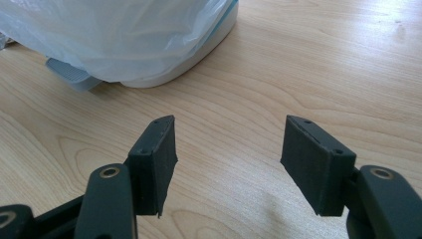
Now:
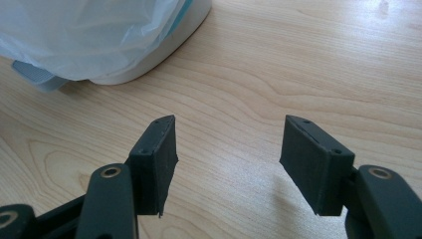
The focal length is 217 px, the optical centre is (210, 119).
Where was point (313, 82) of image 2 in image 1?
[336, 98]
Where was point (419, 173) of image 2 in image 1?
out of view
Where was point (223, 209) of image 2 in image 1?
[255, 213]
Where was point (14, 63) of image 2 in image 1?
[48, 60]
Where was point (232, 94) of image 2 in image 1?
[259, 104]
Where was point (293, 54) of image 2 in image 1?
[316, 70]
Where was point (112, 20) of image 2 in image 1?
[161, 29]
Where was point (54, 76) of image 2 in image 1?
[89, 76]
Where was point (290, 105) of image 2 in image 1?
[315, 118]
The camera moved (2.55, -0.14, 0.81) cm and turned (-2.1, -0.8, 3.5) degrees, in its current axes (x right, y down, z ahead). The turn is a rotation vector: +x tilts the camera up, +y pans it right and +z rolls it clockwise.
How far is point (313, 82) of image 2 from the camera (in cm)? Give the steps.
Same point in image 1: (336, 98)
Lens distortion: small
Without the rotation = (336, 98) rotated by (2.1, 0.8, -3.5) degrees = (339, 82)
Disparity in x = 339 - 313 = 26 px
Pixels from centre = 339 - 210 = 129 px
Depth = (focal length × move right - pixels from centre × move ahead) / disparity = (217 × 2.55 - 129 × 0.81) / 26 = (553.35 - 104.49) / 26 = 448.86 / 26 = 17.3 cm
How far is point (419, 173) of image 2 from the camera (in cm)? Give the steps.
Same point in image 1: out of view, so can't triangulate
Estimated depth ≈ 12.0 cm
